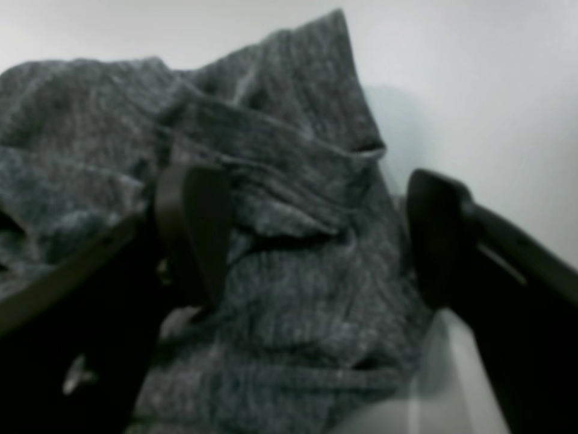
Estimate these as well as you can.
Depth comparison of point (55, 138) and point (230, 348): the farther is point (55, 138).
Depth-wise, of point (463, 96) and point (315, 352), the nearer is point (315, 352).
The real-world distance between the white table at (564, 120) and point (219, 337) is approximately 14.4cm.
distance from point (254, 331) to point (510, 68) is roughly 13.5cm
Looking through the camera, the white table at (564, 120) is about 11.5cm away.
